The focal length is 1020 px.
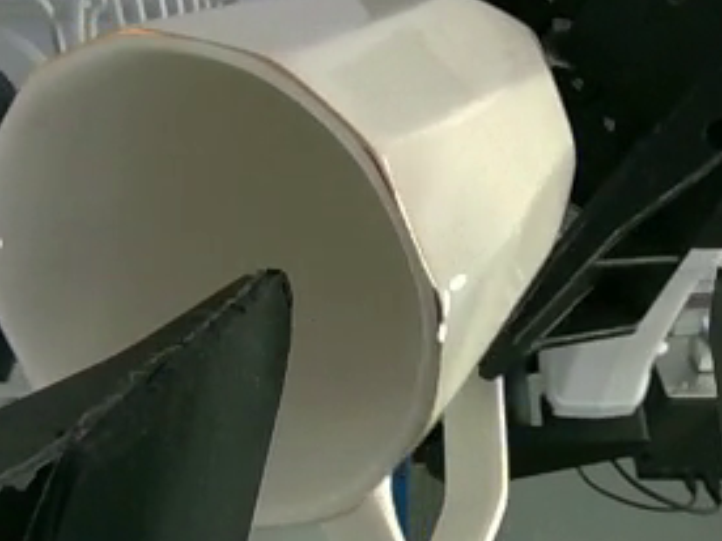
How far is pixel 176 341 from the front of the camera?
0.380 ft

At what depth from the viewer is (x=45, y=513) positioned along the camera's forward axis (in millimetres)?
83

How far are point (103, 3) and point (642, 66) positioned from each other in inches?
7.47

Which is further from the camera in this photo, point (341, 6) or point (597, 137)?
point (597, 137)

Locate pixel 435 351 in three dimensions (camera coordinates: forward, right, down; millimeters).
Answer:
(155, 11, 12)

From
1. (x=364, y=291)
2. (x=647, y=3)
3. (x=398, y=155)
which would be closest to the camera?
(x=398, y=155)

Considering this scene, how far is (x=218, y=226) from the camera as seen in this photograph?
195mm

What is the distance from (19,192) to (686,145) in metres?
0.15

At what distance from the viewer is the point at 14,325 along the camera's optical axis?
0.19 meters

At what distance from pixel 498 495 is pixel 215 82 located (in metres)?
0.11

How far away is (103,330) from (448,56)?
78 mm

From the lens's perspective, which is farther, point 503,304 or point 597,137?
point 597,137

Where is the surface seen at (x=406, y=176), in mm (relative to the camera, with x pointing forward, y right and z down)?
(147, 7, -14)

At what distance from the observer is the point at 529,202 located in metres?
0.19

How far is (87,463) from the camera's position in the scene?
0.294ft

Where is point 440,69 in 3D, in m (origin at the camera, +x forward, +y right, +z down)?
(0.178, 0.014, -0.035)

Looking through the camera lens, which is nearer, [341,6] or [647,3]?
[341,6]

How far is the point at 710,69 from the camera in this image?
0.26 metres

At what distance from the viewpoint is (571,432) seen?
1.840ft

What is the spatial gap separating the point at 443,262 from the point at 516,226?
0.04 m

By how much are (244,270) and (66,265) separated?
0.103 feet

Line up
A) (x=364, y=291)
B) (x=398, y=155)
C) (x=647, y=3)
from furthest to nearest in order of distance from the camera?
(x=647, y=3) > (x=364, y=291) > (x=398, y=155)

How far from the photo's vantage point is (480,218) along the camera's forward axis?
0.17m
